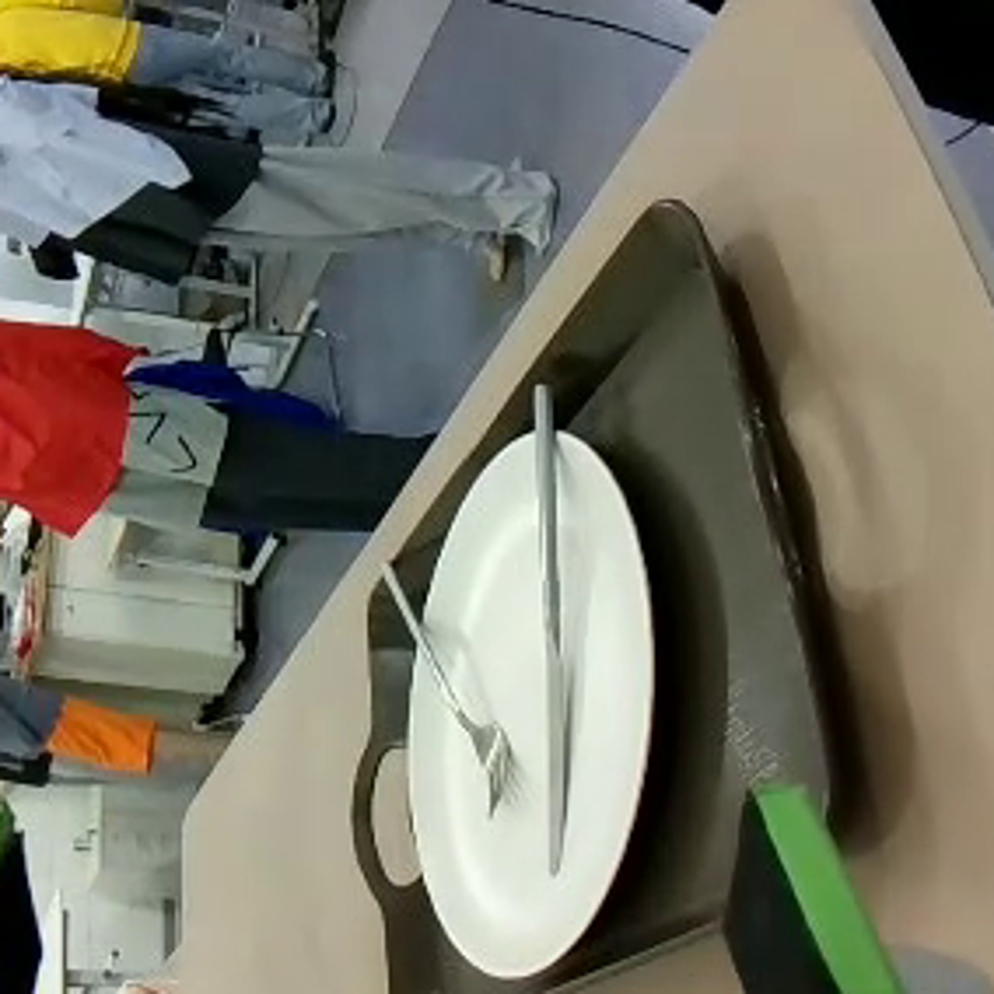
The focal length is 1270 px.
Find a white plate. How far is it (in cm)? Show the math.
Position in the image: (509, 915)
Edge pixels: (532, 439), (532, 974)
Size in the image = 974 - 439 = 535 px
Physical size ≈ 25.4 cm
Depth = focal length * physical size / size in the image = 1270 * 25.4 / 535 = 60.3 cm
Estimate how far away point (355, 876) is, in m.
0.826
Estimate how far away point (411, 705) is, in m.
0.713
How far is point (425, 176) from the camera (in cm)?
257.5
